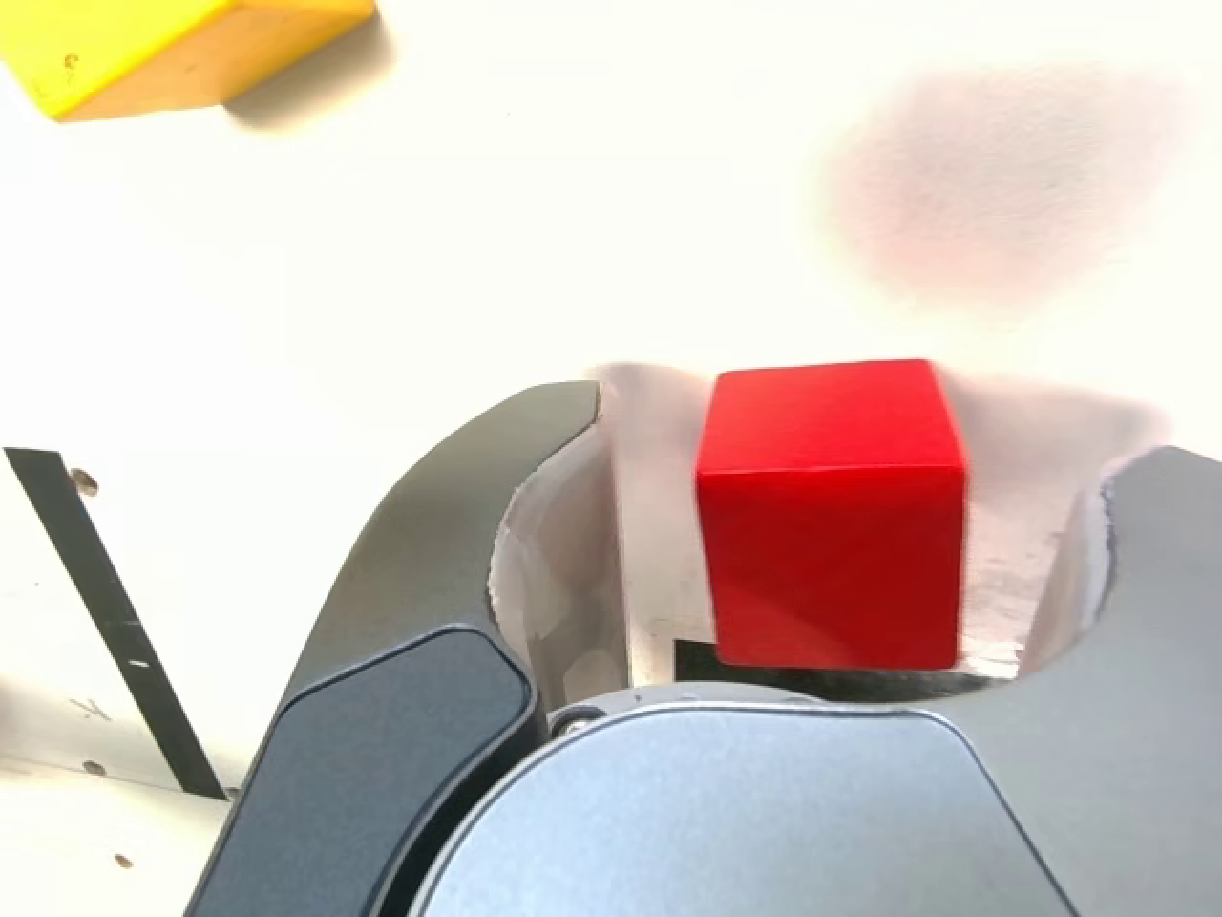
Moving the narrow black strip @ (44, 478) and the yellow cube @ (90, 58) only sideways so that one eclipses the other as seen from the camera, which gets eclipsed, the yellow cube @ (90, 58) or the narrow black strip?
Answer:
the narrow black strip
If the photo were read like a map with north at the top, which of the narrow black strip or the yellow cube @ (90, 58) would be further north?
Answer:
the yellow cube
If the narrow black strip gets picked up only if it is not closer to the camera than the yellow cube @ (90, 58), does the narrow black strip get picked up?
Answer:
yes
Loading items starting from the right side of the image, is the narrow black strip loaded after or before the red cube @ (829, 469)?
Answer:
after
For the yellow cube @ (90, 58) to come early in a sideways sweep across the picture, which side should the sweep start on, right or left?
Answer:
left
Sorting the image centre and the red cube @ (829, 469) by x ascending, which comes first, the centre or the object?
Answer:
the centre
